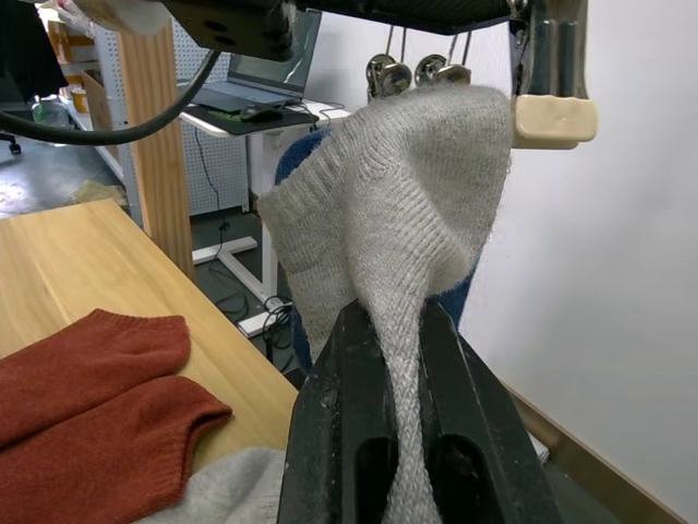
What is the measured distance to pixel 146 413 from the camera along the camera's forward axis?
0.266 metres

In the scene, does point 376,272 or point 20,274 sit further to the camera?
point 20,274

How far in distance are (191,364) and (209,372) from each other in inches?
0.66

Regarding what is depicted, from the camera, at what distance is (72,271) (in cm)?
42.1

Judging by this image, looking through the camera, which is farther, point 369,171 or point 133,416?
point 133,416

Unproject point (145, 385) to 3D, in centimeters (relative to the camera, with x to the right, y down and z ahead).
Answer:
(-13.8, 8.0, 28.8)

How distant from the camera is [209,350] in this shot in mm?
342

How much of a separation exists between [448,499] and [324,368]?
0.086 ft

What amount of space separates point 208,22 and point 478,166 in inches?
3.00

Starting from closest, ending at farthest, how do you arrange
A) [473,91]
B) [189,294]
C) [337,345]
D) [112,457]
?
[337,345] → [473,91] → [112,457] → [189,294]

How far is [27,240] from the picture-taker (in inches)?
17.95

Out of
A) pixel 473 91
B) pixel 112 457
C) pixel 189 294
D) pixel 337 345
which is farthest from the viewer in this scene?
pixel 189 294

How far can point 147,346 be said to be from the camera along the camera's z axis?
0.324 m

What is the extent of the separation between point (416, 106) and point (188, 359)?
29.1 cm

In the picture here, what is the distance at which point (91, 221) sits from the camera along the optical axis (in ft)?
1.672

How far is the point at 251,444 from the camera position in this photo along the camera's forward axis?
0.908ft

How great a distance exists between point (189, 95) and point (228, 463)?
7.72 inches

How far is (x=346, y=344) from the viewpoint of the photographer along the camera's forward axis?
0.072 metres

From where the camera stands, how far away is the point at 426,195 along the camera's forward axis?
90 millimetres

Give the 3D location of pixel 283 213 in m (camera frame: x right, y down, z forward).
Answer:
(-0.017, -0.014, 0.110)

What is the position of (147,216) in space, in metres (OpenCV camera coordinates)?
(-0.216, -0.054, 0.454)

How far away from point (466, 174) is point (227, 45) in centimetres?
7.5
